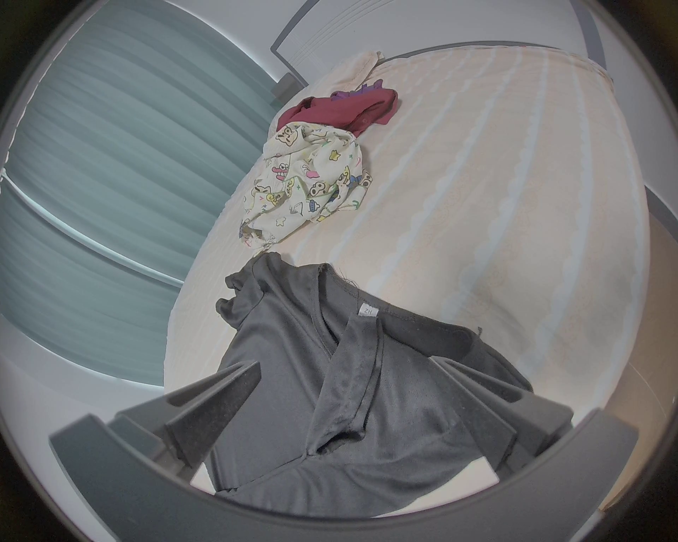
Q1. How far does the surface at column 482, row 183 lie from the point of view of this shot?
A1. 15.6 centimetres

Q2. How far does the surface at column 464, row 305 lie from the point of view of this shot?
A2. 13.4 centimetres

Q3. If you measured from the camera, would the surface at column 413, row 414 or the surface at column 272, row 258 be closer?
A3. The surface at column 413, row 414

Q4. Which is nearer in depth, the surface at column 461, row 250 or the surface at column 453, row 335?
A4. The surface at column 453, row 335

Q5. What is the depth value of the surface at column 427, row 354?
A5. 13.4 centimetres

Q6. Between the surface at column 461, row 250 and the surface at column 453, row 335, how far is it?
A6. 7.8 centimetres

